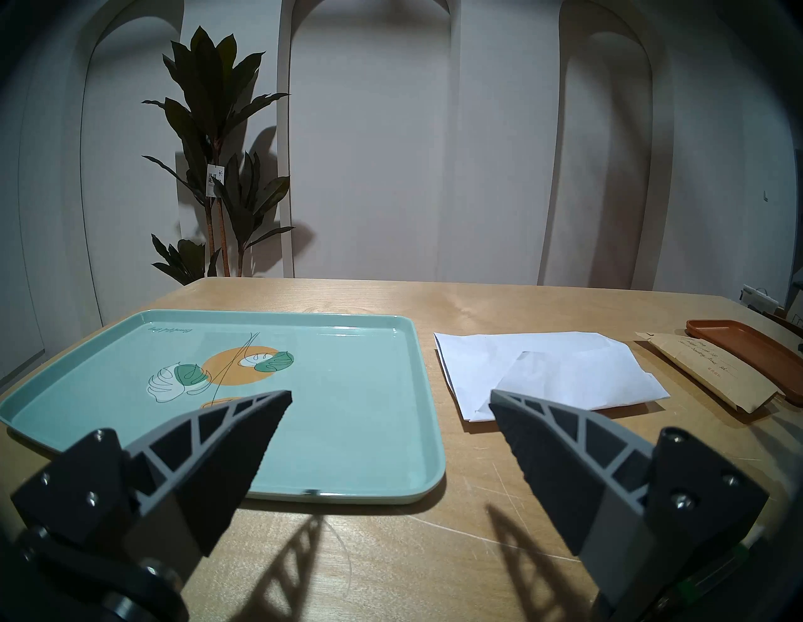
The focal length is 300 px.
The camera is 14.6 cm above the tabletop.
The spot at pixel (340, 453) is 0.0 cm above the tabletop.
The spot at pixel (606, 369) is 3.1 cm above the tabletop.
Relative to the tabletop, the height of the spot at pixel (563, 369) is 3.1 cm.
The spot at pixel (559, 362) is 3.4 cm above the tabletop.
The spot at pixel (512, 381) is 3.1 cm above the tabletop.
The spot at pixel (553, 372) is 3.1 cm above the tabletop.
